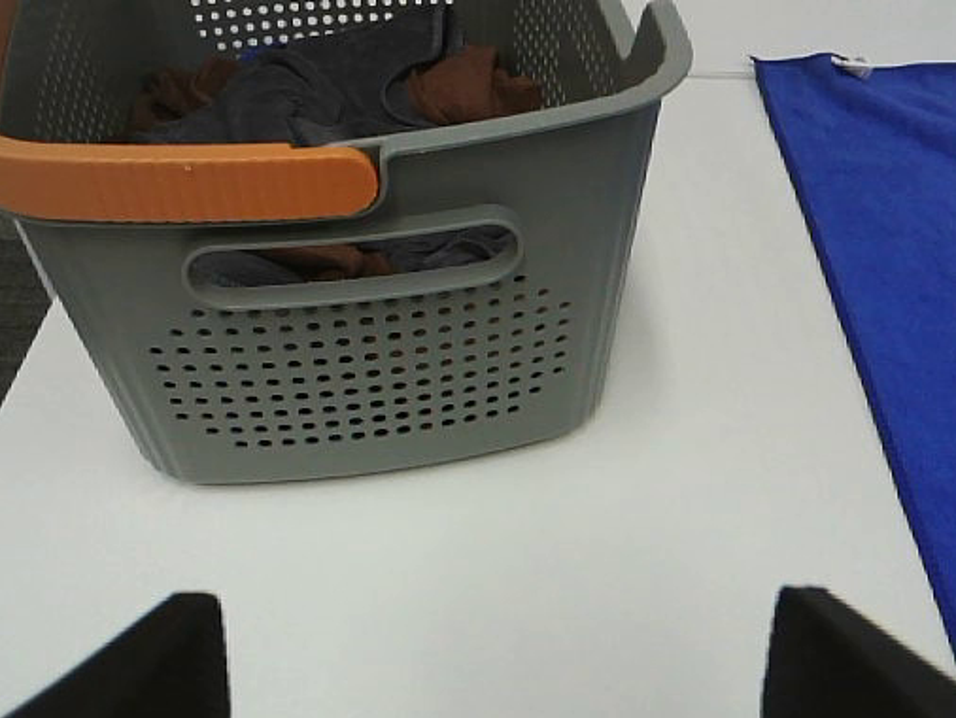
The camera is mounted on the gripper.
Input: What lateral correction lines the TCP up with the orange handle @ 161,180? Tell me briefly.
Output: From here, 101 mm left.
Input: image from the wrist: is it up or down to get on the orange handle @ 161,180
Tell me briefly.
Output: Up.
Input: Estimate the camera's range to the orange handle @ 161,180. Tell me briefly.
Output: 291 mm, roughly.
